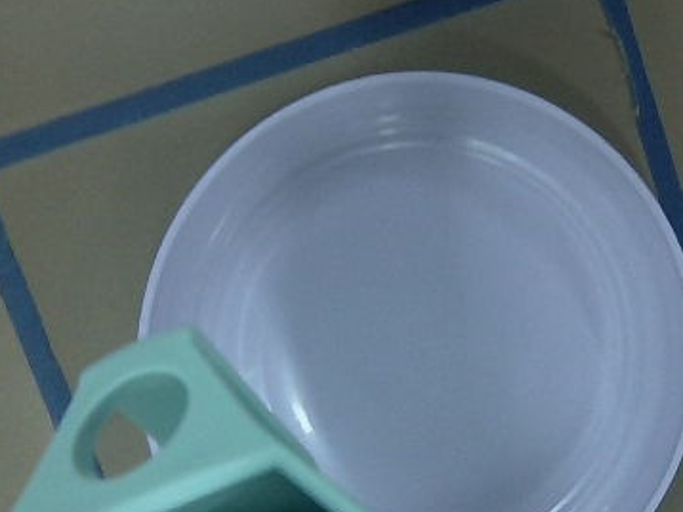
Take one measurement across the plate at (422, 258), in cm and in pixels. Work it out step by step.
Actual size ≈ 19.3 cm
Opposite edges: (243, 137), (674, 469)
Size in the image = √((674 − 243)² + (469 − 137)²) = 544 px
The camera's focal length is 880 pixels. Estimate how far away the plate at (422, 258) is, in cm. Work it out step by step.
Distance from the camera = focal length × actual size / size in the image = 880 × 19.3 / 544 = 31.2 cm
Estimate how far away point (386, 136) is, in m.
0.31
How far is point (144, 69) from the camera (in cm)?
31.4
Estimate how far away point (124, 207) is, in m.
0.32
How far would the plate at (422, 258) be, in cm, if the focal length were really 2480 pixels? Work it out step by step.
Distance from the camera = focal length × actual size / size in the image = 2480 × 19.3 / 544 = 88.0 cm
